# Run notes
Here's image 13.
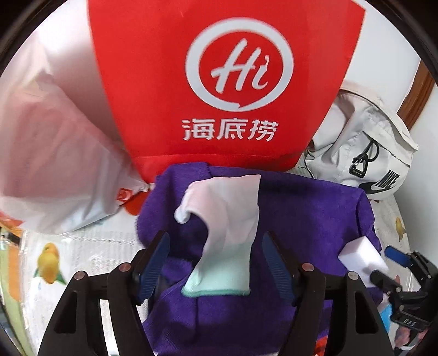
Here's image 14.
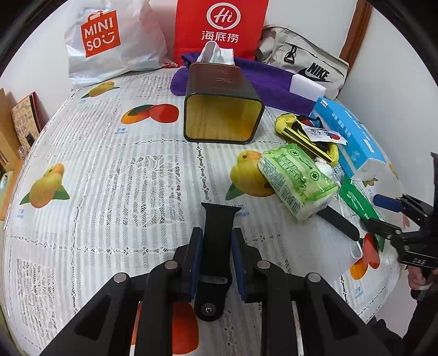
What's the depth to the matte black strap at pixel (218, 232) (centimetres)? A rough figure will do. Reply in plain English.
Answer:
Its depth is about 13 cm.
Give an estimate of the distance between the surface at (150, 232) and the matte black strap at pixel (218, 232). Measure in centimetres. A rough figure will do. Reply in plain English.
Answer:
The distance is about 5 cm.
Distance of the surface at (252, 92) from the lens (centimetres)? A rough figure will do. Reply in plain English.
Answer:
About 15 cm.
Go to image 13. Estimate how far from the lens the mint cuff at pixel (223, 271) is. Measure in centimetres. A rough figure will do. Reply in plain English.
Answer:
15 cm, roughly.
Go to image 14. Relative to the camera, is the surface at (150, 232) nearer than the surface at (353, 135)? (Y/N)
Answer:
Y.
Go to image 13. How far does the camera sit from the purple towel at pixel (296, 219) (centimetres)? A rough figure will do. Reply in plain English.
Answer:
About 21 cm.
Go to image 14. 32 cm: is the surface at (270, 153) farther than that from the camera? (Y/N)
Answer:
N.
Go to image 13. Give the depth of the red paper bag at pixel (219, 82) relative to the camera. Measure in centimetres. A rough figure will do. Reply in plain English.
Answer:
Somewhere near 11 cm.
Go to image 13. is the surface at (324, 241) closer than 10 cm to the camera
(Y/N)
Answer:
N.
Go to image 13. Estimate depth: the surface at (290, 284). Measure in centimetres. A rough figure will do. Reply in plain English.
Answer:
That's 7 cm.
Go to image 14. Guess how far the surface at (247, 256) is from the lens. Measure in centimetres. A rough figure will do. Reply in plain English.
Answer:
That's 9 cm.
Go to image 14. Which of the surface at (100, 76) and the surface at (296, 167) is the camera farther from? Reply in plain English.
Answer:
The surface at (100, 76) is deeper.
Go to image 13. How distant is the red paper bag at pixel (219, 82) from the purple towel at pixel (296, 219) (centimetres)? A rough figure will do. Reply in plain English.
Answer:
Straight line: 19 cm.
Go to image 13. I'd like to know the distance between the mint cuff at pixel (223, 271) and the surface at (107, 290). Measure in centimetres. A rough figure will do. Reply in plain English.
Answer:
~12 cm
